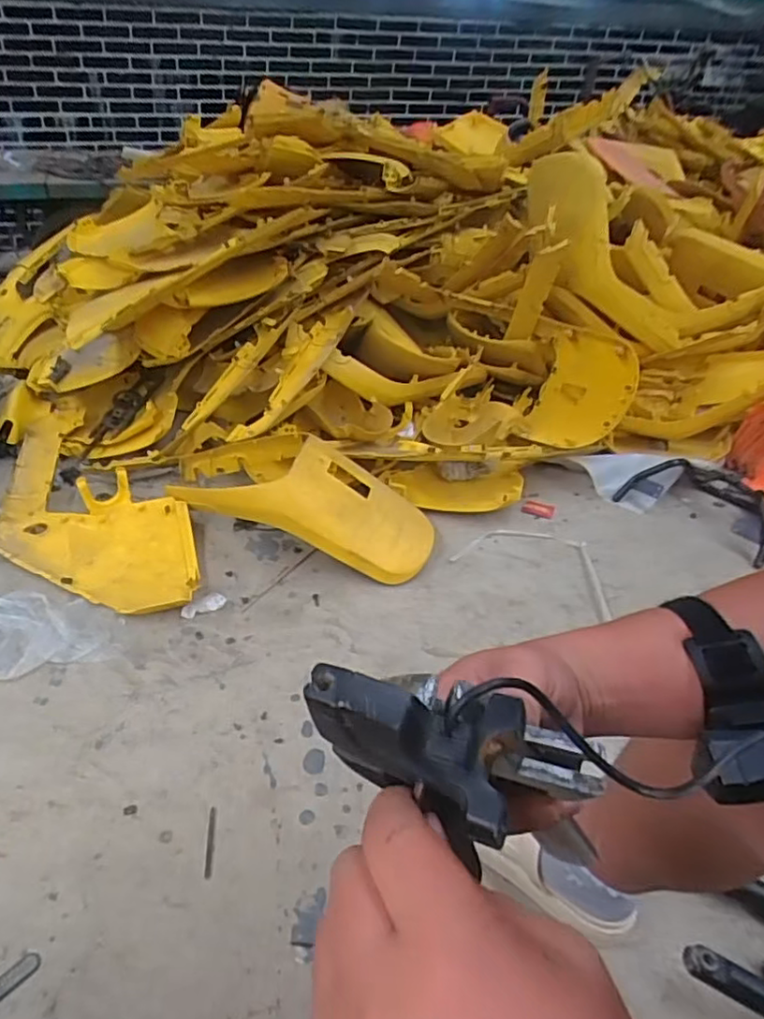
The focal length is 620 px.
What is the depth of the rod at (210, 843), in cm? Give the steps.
Edges: (212, 806), (207, 879)
Physical span ≈ 10.0 cm
Span in the image = sqrt((212 - 207)^2 + (879 - 806)^2) = 73 px
Depth = focal length * physical span / span in the image = 620 * 10.0 / 73 = 84.9 cm
